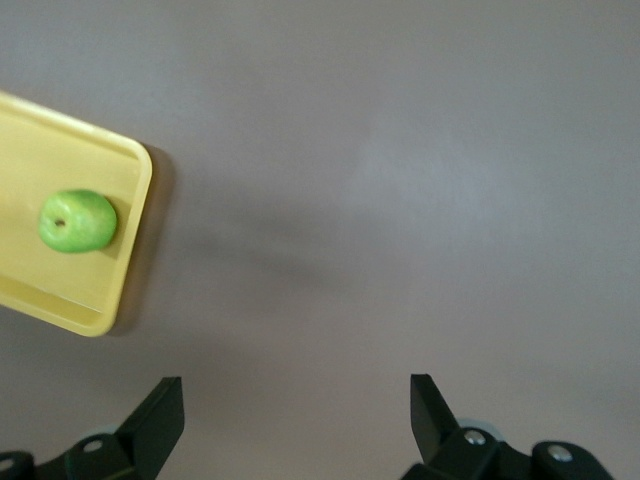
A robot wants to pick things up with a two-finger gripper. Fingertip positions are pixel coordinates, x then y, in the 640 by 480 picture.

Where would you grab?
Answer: [[74, 183], [86, 257]]

